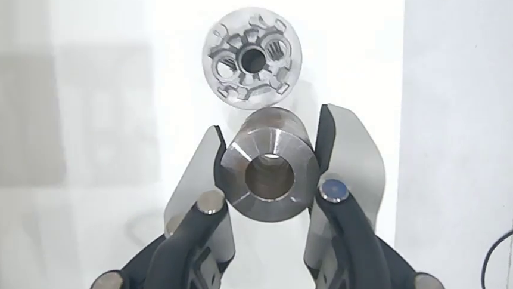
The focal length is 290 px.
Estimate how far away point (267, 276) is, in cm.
23.3
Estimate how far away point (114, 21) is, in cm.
22.7
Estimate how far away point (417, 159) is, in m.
0.736
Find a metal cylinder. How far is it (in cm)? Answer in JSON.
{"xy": [269, 165], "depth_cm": 11.5}
